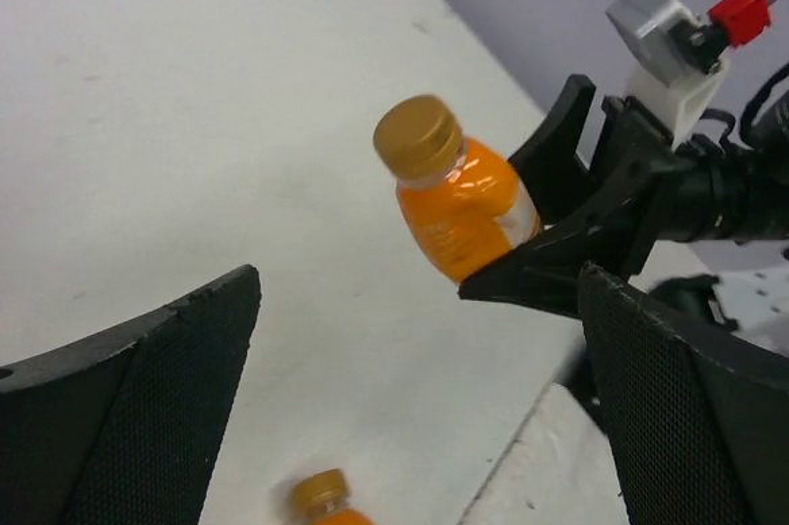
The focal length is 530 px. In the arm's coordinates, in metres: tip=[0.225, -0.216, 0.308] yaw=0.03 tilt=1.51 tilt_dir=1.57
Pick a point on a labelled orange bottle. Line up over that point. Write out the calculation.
Labelled orange bottle: pixel (469, 213)
Spot straight below the gripper: (197, 484)
Gap right in the image ≈ 0.056 m
Gap up in the image ≈ 0.085 m
Image right, in the arm's axes = (cos(yaw), sin(yaw)) = (cos(0.03), sin(0.03)) = (1.000, 0.030)
Image up, in the arm's axes = (-sin(yaw), cos(yaw)) = (-0.030, 1.000)
Move = gap right * image right + gap up * image up = 0.056 * (1.000, 0.030) + 0.085 * (-0.030, 1.000) = (0.053, 0.087) m
New position = tip + move = (0.225, -0.216) + (0.053, 0.087) = (0.278, -0.129) m
Length of the move = sqrt(0.053^2 + 0.087^2) = 0.102 m
Lined up before moving (within 0.02 m)? 0.102 >= 0.02, so no
